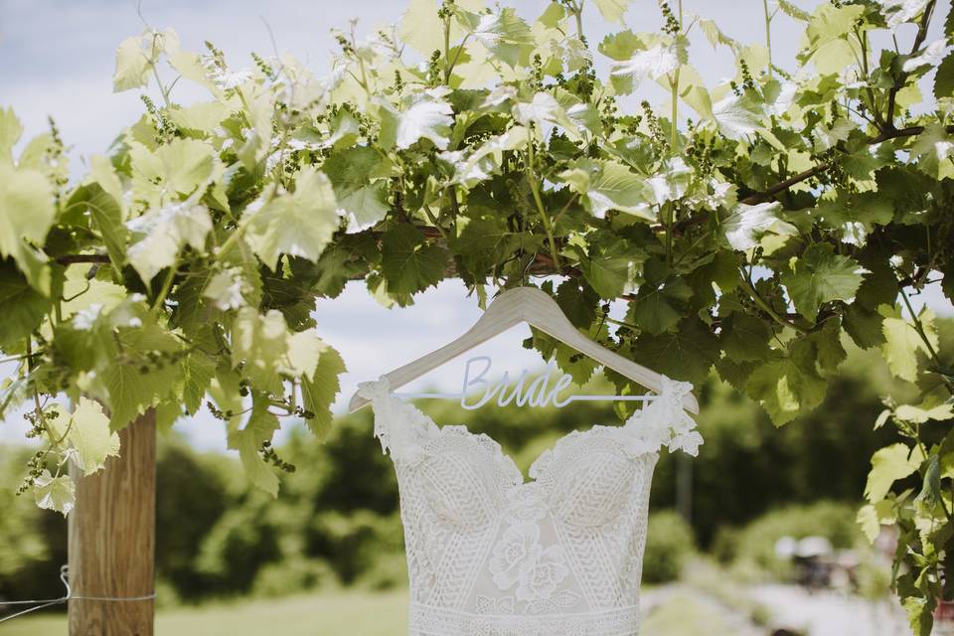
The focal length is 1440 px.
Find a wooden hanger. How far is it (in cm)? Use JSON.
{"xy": [536, 317], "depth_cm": 190.2}
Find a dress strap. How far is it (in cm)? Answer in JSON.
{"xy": [397, 421], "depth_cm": 198.2}
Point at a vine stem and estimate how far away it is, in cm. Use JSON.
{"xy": [539, 200], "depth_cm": 174.8}
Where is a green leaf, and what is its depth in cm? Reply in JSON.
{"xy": [294, 220], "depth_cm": 150.3}
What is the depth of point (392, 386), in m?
1.960
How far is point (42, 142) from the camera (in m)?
1.496
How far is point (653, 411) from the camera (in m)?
1.961
